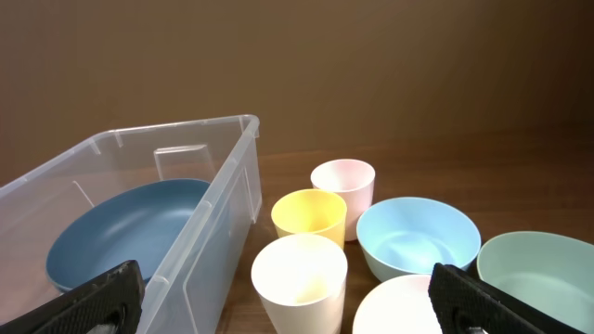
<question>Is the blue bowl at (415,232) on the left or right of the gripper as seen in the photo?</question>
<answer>right</answer>
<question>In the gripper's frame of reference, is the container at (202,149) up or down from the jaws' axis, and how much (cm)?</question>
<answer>9.8 centimeters down</answer>
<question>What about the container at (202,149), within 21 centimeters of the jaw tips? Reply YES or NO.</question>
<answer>NO</answer>
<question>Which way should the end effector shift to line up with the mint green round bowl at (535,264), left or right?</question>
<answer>right</answer>
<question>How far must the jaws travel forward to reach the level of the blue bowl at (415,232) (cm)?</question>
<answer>22.6 centimeters</answer>
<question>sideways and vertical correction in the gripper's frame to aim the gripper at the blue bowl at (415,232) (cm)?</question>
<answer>14.5 centimeters to the right, then 15.3 centimeters down</answer>
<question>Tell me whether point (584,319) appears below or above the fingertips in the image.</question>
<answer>below</answer>
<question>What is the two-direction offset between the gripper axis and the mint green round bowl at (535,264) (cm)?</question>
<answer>23.2 centimeters to the right, then 13.6 centimeters down</answer>
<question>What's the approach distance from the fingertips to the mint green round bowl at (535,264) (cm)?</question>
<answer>15.3 centimeters</answer>
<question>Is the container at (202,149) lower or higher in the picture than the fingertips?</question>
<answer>higher</answer>
